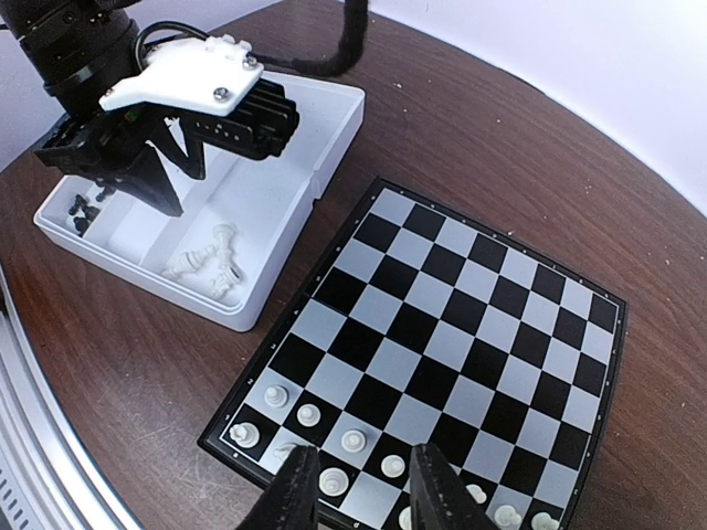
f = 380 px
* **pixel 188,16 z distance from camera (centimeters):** 50
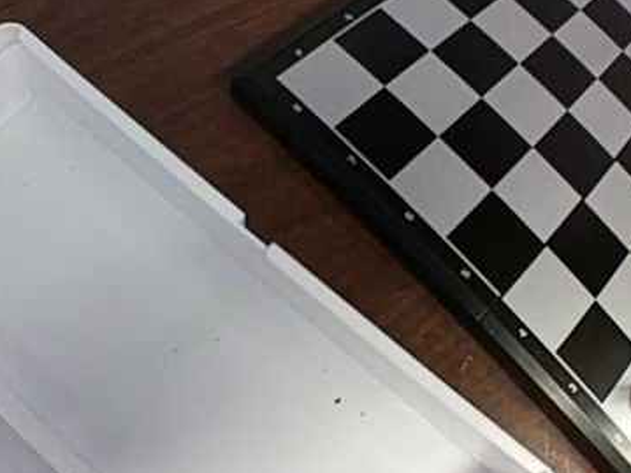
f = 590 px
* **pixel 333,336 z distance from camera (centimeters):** 22
